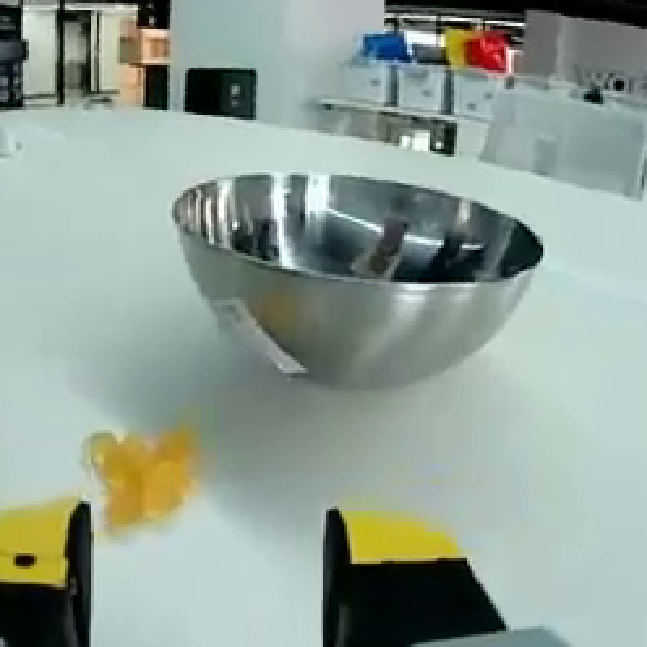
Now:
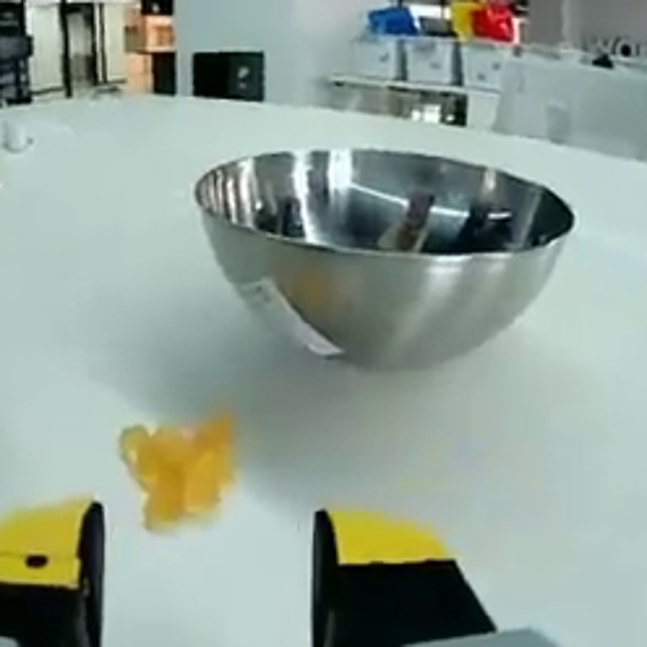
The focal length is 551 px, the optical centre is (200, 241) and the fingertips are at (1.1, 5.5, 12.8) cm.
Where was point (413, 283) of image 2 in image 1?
[379, 308]
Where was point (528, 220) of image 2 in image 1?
[500, 251]
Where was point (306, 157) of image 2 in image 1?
[284, 180]
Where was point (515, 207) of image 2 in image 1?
[487, 238]
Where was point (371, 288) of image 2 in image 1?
[337, 311]
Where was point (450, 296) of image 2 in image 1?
[414, 322]
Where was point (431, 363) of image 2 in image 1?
[395, 385]
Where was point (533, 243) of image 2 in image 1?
[502, 275]
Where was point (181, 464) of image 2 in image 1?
[141, 472]
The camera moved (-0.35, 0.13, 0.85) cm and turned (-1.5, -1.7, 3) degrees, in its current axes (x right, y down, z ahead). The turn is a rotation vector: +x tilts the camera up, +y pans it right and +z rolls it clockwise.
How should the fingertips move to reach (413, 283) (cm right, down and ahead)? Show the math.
Match in image 1: (379, 308)
Lens distortion: too large to triangulate
Estimated depth ≈ 19.3 cm
Right of the camera ≈ 7.9 cm
Down from the camera ≈ 1.6 cm
Offset = (right, down, depth) - fingertips = (7.9, 1.6, 19.3) - (1.1, 5.5, 12.8) = (6.8, -3.9, 6.5) cm
Between the fingers? no
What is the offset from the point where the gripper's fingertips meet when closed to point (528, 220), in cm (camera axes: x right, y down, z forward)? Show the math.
Match in image 1: (500, 251)
Lens distortion: too large to triangulate
Estimated depth ≈ 26.8 cm
Right of the camera ≈ 18.2 cm
Down from the camera ≈ -1.2 cm
Offset = (right, down, depth) - fingertips = (18.2, -1.2, 26.8) - (1.1, 5.5, 12.8) = (17.1, -6.7, 14.0) cm
Between the fingers? no
